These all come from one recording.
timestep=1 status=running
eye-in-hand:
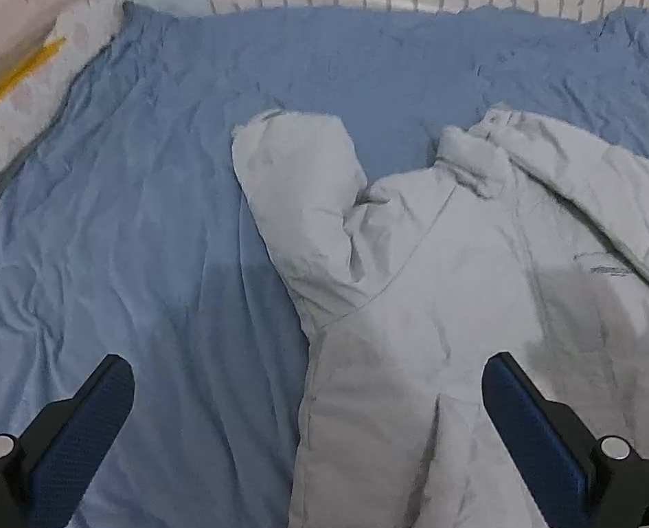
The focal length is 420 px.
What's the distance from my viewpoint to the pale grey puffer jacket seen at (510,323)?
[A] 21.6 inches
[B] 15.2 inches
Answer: B
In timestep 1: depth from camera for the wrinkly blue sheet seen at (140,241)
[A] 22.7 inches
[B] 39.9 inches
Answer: A
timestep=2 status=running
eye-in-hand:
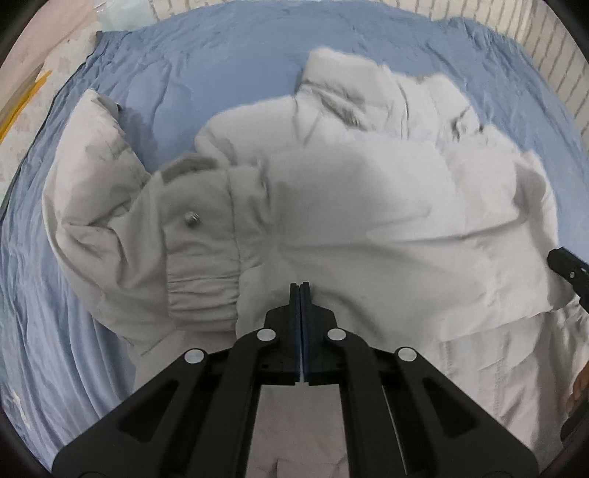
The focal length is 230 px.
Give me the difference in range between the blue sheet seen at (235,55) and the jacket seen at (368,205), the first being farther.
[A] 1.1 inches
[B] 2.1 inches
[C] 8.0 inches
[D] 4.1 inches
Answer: C
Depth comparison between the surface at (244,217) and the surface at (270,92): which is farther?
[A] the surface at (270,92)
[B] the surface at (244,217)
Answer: A
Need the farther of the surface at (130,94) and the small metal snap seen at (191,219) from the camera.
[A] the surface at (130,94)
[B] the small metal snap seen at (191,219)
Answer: A
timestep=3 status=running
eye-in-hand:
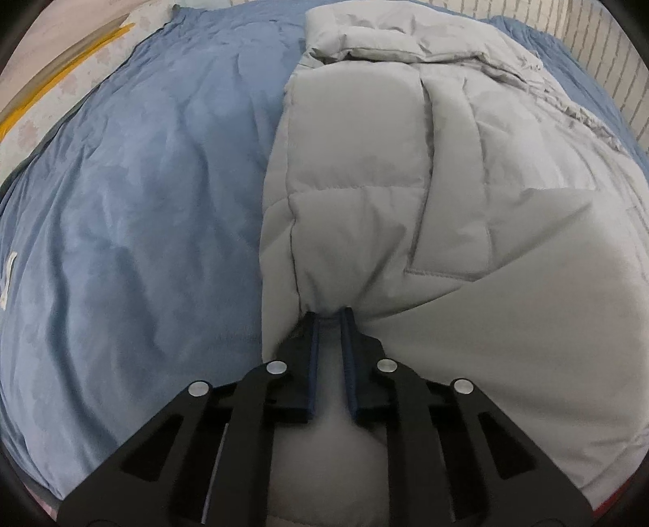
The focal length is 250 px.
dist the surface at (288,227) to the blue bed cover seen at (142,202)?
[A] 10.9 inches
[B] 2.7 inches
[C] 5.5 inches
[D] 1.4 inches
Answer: C
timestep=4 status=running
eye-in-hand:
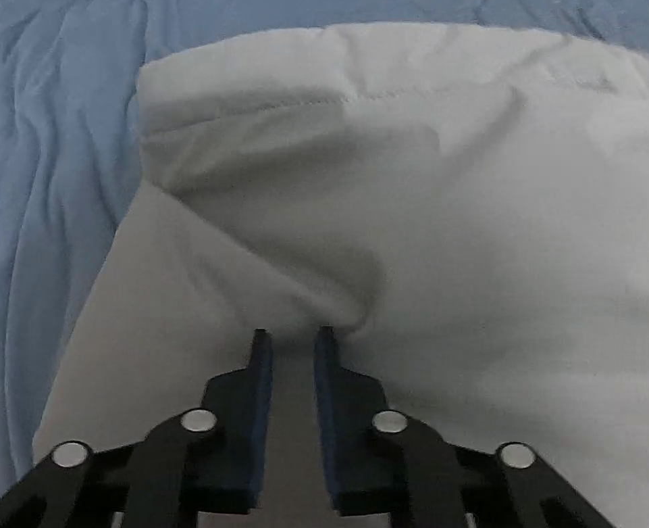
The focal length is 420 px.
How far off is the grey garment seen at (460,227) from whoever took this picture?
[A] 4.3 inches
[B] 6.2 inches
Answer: B
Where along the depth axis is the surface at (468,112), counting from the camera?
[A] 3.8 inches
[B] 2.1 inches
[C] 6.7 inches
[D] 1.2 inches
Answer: C
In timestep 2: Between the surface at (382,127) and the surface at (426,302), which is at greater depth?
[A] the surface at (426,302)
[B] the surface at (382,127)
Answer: B
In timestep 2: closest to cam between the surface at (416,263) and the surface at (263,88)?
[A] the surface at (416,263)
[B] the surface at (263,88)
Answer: A
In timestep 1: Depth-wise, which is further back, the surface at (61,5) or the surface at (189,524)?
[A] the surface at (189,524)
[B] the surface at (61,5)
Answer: B
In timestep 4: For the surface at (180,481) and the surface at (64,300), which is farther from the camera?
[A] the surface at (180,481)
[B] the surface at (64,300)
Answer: B
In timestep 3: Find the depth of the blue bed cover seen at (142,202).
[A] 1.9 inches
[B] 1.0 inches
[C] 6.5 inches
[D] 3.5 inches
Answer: C
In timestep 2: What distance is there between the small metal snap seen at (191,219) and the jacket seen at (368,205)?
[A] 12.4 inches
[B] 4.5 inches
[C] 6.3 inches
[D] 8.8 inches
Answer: B
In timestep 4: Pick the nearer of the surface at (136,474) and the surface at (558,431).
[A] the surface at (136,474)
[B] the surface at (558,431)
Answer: A
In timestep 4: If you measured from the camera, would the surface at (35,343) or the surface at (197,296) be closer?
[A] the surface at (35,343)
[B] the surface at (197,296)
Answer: B
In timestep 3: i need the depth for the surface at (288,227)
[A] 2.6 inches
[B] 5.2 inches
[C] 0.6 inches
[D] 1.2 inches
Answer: B
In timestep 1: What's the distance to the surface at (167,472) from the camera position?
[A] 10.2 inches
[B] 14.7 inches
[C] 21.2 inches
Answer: B
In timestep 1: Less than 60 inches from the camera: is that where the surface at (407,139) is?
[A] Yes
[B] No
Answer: A
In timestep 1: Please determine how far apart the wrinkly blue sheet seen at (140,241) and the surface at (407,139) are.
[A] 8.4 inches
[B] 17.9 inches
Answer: B
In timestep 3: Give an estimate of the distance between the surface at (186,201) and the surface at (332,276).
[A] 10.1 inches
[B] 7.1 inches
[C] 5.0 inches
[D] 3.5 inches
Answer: C
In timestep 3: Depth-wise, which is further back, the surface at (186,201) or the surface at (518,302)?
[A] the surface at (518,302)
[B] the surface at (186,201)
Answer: B
